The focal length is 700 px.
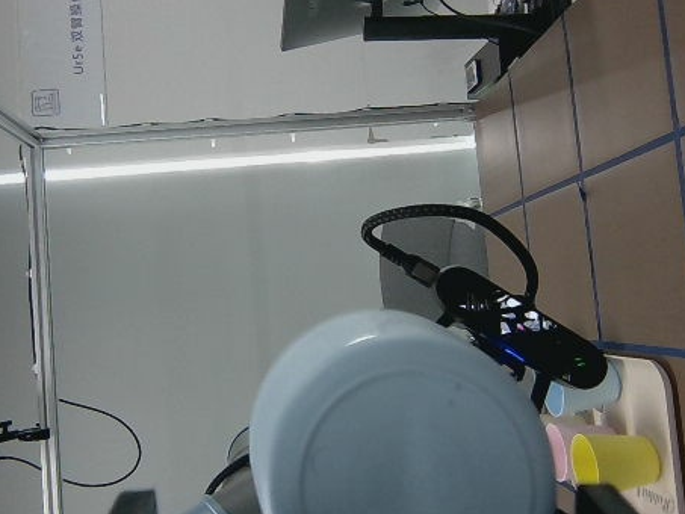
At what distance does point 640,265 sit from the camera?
876 mm

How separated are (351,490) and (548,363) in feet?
0.673

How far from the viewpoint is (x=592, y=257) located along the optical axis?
1.005 metres

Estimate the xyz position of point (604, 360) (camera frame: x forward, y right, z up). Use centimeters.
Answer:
(34.9, 12.7, -5.0)

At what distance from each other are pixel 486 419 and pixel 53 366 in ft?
4.626

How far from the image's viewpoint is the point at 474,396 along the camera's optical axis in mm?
157

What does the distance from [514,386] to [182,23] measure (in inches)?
113.33

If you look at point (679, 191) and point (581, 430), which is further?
point (581, 430)

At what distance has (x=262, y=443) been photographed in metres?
0.168

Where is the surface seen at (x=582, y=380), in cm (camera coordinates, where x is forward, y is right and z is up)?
(34.6, 11.6, -6.0)

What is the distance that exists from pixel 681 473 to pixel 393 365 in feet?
2.611

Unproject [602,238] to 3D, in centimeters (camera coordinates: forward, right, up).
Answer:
(96.9, 35.1, 2.6)

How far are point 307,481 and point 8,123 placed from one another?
133.9 centimetres

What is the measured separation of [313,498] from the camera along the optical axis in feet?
0.498

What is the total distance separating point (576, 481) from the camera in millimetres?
950

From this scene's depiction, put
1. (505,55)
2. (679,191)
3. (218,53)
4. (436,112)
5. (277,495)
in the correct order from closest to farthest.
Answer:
1. (277,495)
2. (679,191)
3. (505,55)
4. (436,112)
5. (218,53)

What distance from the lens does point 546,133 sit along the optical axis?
112.6 cm

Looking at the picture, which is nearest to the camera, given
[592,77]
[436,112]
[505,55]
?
[592,77]

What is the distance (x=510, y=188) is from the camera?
1312mm

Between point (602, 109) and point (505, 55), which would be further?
point (505, 55)

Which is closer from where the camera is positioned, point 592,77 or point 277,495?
point 277,495

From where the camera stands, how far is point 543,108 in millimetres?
1132
